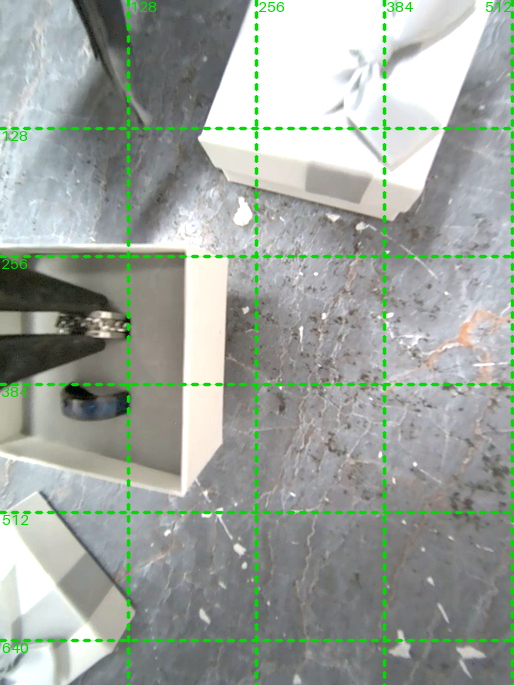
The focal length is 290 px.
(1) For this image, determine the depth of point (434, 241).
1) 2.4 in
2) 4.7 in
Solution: 2) 4.7 in
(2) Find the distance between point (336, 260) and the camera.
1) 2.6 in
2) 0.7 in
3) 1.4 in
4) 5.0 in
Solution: 4) 5.0 in
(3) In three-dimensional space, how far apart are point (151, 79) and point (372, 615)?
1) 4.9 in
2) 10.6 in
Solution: 2) 10.6 in
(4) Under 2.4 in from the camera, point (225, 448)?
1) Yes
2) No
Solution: 2) No
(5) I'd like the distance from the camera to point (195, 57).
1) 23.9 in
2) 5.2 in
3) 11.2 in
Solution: 2) 5.2 in
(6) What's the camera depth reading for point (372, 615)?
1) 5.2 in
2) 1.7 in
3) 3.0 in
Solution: 1) 5.2 in
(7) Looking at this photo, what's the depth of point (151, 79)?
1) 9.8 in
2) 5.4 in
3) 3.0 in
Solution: 2) 5.4 in
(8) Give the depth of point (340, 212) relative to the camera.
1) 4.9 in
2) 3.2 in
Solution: 1) 4.9 in
